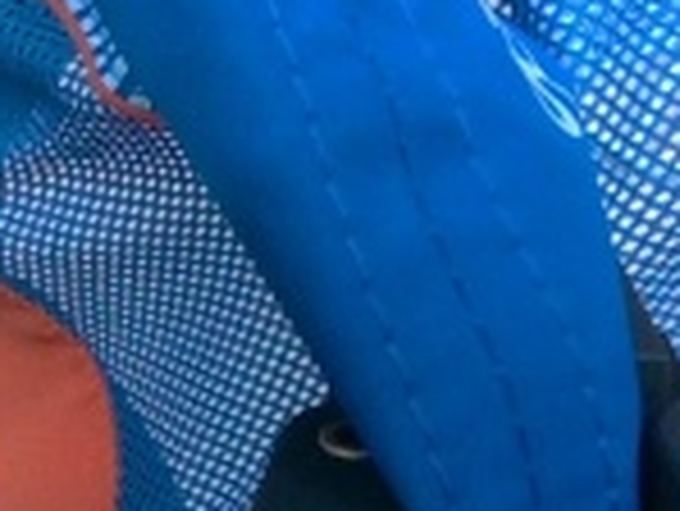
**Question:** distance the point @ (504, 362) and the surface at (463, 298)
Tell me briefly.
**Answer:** ~0.6 centimetres

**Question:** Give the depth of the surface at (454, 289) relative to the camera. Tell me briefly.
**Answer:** About 7.4 centimetres.

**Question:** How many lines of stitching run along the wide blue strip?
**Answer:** Three lines

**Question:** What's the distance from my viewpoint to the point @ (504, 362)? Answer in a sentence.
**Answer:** Its depth is about 7.4 centimetres.

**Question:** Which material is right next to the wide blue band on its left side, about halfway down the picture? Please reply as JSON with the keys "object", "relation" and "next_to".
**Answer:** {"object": "mesh fabric", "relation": "next to", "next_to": "wide blue band"}

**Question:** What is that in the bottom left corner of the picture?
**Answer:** It is a smooth, orange-red piece of material with a curved edge.

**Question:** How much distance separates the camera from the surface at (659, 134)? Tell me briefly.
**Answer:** About 10.9 centimetres.

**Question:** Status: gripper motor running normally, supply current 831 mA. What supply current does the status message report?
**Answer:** 831 mA

